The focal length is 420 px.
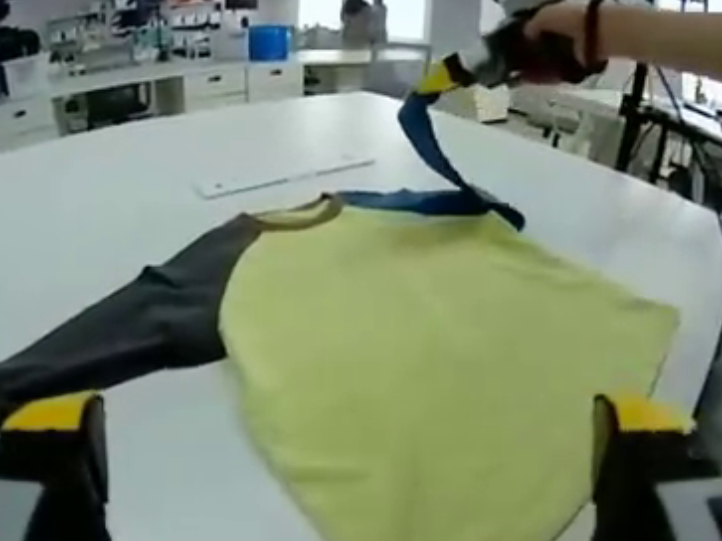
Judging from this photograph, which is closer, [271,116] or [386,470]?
[386,470]

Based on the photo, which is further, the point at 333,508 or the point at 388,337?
the point at 388,337

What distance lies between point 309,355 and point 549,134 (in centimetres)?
347.5

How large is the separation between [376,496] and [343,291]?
0.636ft

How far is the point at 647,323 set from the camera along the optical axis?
0.338m

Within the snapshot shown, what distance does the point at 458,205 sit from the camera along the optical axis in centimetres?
51.8

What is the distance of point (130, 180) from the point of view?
0.589 metres

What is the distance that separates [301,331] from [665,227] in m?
0.574

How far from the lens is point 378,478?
0.222m

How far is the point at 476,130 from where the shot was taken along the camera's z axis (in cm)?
94.6

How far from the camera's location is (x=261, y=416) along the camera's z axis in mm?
252

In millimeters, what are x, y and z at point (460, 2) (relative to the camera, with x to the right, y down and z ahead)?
(1167, -2984, 3959)

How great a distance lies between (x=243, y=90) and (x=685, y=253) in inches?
97.72

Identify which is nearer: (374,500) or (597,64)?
(374,500)

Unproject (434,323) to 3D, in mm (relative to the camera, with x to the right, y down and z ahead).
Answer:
(61, 44, 342)

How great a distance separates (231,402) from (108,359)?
101mm

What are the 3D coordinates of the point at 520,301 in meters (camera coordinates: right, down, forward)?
(0.148, 0.031, 0.371)

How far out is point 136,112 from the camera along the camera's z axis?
9.268ft

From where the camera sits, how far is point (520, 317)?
13.84 inches

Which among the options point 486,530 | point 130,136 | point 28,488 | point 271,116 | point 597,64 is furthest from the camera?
point 271,116

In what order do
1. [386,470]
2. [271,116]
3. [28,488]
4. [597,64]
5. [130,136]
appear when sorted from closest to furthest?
[28,488]
[386,470]
[597,64]
[130,136]
[271,116]

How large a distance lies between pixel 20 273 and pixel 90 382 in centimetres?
21.6

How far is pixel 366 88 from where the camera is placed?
2.910m
